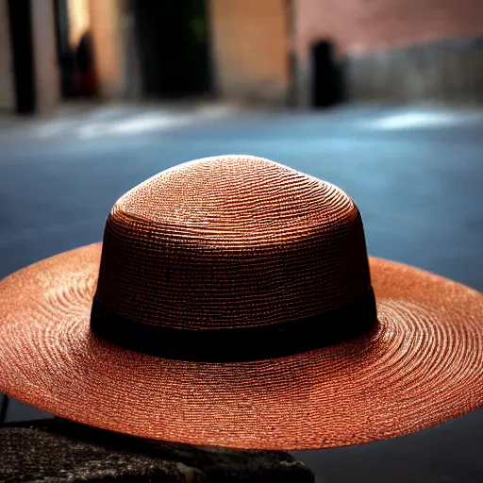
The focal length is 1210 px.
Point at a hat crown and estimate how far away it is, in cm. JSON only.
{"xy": [232, 246], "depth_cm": 77.8}
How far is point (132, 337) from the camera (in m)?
0.786
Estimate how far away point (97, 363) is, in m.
0.783
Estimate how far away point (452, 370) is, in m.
0.784
